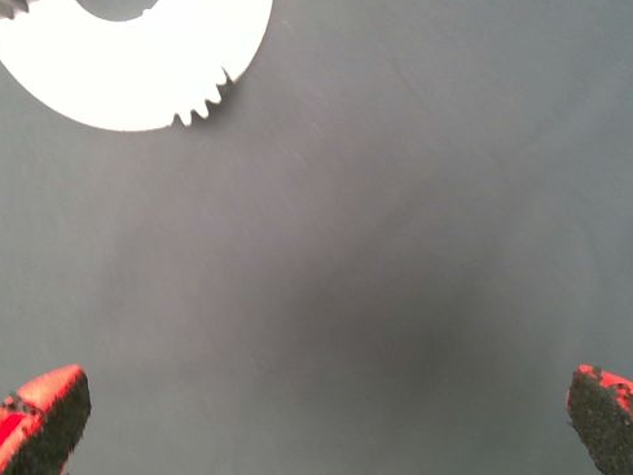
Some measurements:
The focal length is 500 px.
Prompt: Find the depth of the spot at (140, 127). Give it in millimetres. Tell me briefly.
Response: The camera is 236 mm from the spot at (140, 127).

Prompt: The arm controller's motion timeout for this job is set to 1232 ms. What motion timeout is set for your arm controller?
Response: The motion timeout is set to 1232 ms.

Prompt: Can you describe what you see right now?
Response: A flat white ring-shaped part with some teeth on its edge lies at the upper left of a plain dark grey surface, with the red and black tips of my gripper at the bottom corners.

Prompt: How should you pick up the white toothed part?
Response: I should grip it gently by a smooth section of its rim, keeping off the teeth.

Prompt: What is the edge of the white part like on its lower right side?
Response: Notched with small pointed teeth

